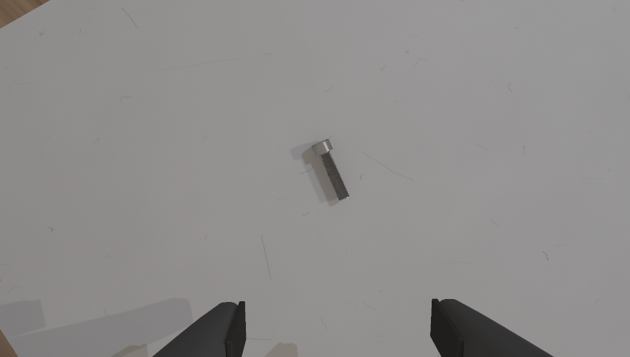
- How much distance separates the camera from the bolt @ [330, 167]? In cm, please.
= 20
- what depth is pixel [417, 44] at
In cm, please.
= 20
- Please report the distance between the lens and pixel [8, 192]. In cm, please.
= 20
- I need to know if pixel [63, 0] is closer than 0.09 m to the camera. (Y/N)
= N
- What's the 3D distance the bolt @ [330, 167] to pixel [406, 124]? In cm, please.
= 4
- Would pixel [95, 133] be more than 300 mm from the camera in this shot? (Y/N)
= N
